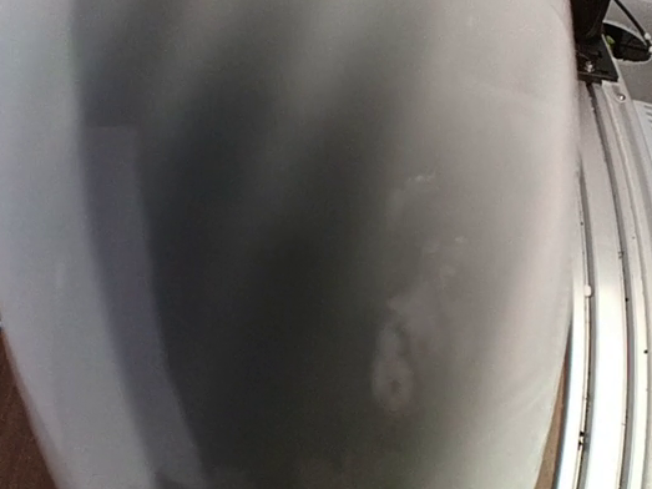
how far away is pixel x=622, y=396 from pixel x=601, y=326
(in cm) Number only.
4.8
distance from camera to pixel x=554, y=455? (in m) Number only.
0.198
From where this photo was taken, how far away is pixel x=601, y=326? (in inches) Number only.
9.1
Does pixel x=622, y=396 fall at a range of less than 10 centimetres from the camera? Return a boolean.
false
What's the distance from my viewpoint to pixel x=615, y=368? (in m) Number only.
0.214
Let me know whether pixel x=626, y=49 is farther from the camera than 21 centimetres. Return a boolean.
true
